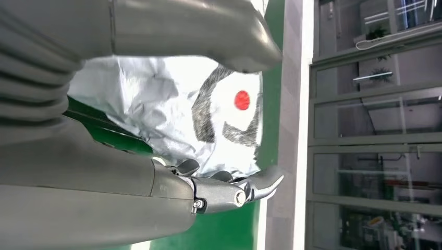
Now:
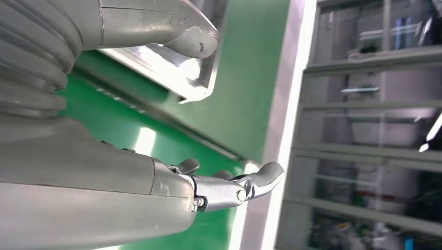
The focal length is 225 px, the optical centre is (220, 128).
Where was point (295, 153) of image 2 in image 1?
[313, 151]
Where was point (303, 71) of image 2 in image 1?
[310, 66]
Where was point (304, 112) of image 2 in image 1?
[316, 107]
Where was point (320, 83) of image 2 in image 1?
[329, 75]
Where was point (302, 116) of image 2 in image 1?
[314, 112]
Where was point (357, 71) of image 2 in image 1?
[367, 57]
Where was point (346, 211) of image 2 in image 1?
[376, 205]
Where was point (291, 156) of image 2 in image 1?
[309, 155]
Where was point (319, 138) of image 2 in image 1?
[337, 132]
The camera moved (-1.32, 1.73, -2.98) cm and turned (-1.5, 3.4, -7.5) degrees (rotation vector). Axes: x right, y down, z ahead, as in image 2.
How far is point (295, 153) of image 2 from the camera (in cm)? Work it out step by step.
Match in image 1: (313, 151)
Lens distortion: small
With the camera's turn undone = (313, 151) rotated by (1.5, -3.4, 7.5) degrees = (294, 155)
Parallax in y = 155 - 153 = 2 px, too small to triangulate
Depth ~ 255.5 cm
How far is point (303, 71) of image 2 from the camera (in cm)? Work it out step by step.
Match in image 1: (310, 66)
Lens distortion: small
With the camera's turn undone = (310, 66) rotated by (1.5, -3.4, 7.5) degrees = (303, 72)
Parallax in y = 72 - 71 = 1 px, too small to triangulate
Depth ~ 276.4 cm
